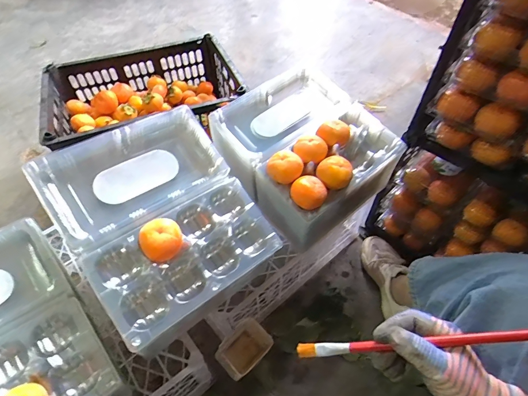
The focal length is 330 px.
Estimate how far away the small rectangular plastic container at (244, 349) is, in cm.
64.8
